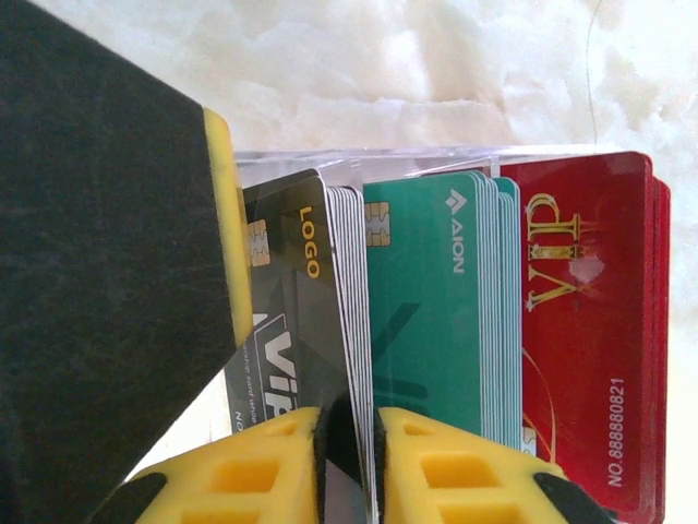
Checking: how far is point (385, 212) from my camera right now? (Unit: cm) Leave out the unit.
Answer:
10.4
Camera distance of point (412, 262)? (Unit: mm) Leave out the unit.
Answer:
101
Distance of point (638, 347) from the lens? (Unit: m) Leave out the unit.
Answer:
0.097
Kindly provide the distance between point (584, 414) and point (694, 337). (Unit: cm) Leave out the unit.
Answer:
15.6
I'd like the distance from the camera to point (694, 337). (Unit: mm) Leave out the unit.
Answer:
209
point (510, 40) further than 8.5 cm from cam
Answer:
Yes.
